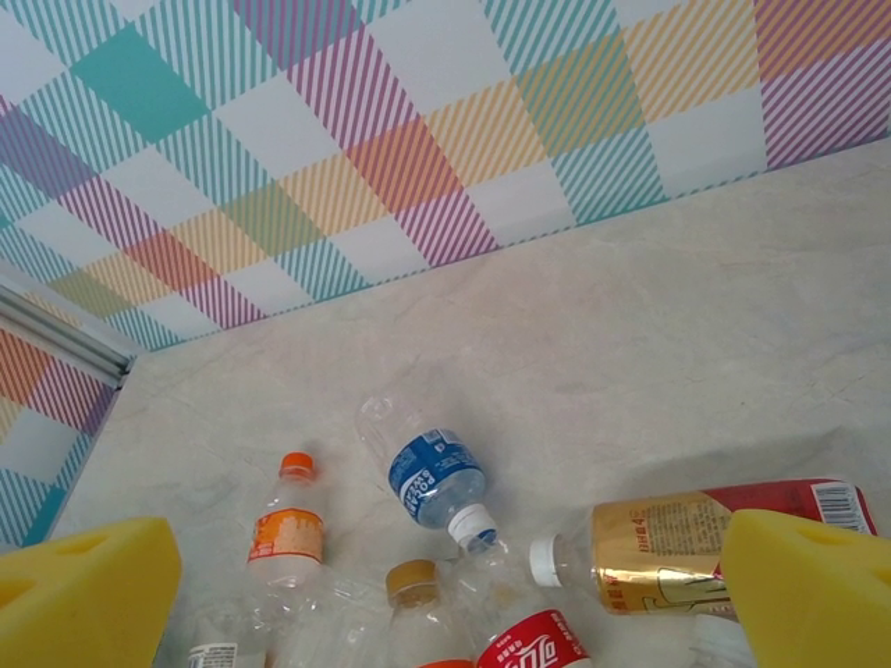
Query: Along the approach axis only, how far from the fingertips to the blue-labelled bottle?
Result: 252 millimetres from the fingertips.
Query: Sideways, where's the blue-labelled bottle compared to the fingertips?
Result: Looks like 11 millimetres to the left.
